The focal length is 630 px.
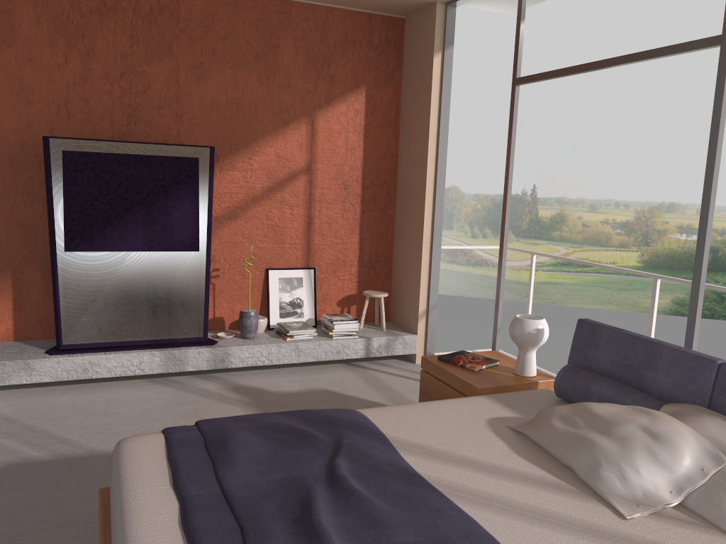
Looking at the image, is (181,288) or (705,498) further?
(181,288)

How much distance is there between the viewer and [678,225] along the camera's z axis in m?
20.4

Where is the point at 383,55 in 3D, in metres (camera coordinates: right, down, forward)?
(0.19, -2.00, 5.80)

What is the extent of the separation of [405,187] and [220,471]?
4.04 meters

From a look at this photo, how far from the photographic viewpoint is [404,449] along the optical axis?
2547 mm

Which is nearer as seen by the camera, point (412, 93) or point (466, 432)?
point (466, 432)

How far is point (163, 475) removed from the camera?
2241 millimetres

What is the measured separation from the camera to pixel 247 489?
2.11 m

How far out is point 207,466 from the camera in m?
2.30

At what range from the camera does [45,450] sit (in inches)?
144

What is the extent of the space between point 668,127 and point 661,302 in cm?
567

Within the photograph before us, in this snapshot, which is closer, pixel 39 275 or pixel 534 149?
pixel 39 275

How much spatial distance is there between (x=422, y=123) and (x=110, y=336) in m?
3.14

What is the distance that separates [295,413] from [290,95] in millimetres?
3483

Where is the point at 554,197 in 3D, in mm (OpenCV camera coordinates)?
(6482, -2538, 21331)

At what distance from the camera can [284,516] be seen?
1940mm

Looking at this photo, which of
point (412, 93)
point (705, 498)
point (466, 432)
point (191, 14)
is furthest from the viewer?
point (412, 93)

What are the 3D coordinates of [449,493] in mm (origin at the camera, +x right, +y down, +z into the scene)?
(302, 776, 2202)

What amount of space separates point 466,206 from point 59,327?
18.7 metres

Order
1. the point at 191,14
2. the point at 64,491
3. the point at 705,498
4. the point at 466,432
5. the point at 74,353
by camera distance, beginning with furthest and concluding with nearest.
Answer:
1. the point at 191,14
2. the point at 74,353
3. the point at 64,491
4. the point at 466,432
5. the point at 705,498

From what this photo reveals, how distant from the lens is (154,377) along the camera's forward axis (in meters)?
5.04

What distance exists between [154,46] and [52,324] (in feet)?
7.77

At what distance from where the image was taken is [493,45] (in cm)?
2126
